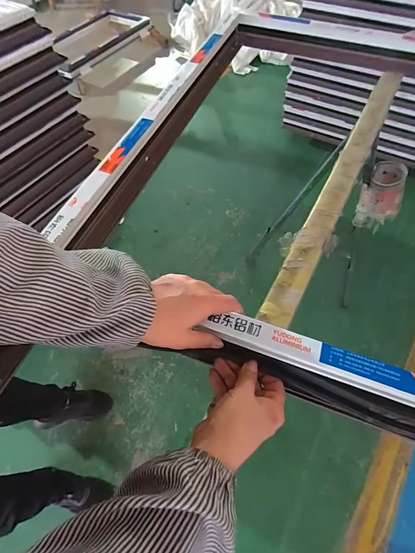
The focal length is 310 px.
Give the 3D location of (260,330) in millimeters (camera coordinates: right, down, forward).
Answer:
(59, 60, 344)

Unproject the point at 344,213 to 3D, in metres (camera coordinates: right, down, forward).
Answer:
(0.661, -0.304, 1.496)

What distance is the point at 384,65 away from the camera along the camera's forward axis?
2.661ft

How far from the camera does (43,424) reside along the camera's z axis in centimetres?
99.6

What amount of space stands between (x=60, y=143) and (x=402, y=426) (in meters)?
1.509

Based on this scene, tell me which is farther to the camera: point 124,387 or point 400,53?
point 124,387

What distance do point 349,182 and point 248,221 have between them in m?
1.019

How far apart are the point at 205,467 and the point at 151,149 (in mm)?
524

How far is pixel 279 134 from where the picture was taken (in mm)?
1956

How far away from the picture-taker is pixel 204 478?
0.242 metres

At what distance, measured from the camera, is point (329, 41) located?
2.627 feet

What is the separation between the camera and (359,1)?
1.269 m

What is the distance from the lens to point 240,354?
0.359 m

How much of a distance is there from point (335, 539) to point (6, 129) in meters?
1.813

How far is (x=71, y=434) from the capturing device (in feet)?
3.413

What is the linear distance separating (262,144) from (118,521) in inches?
85.49

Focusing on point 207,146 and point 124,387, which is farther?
point 207,146

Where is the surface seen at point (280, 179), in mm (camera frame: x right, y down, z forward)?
(402, -532, 1708)

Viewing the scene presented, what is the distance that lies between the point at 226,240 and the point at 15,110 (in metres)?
1.026

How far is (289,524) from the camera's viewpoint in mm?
913

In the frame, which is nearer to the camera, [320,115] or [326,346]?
[326,346]

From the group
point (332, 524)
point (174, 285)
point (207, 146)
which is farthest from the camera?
point (207, 146)

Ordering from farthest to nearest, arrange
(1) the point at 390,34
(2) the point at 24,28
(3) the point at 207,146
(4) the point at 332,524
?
(3) the point at 207,146 → (2) the point at 24,28 → (4) the point at 332,524 → (1) the point at 390,34
